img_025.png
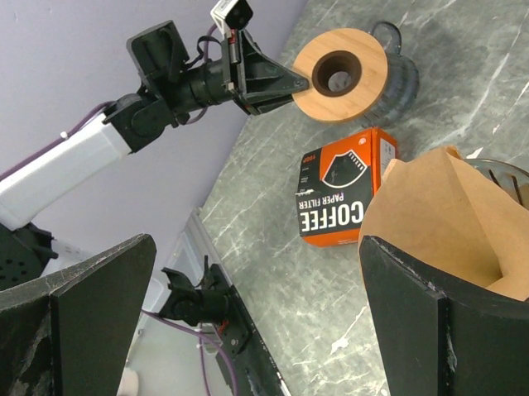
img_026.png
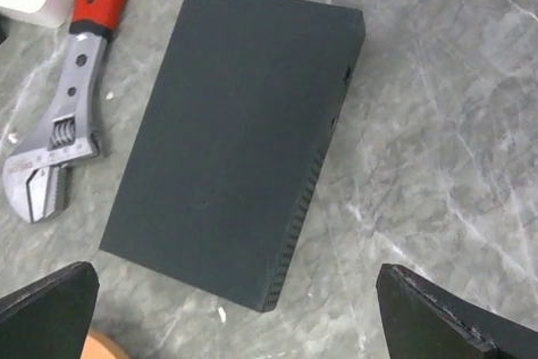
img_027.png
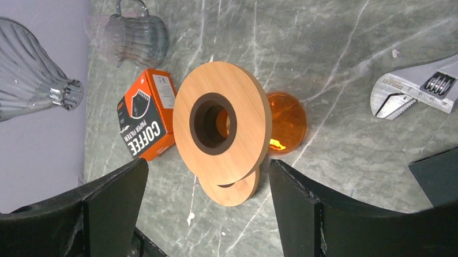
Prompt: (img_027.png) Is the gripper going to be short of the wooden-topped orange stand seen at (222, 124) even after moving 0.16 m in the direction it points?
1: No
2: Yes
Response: 1

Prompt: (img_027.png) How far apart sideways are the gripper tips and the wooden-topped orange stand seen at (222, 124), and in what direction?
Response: 0.011 m right

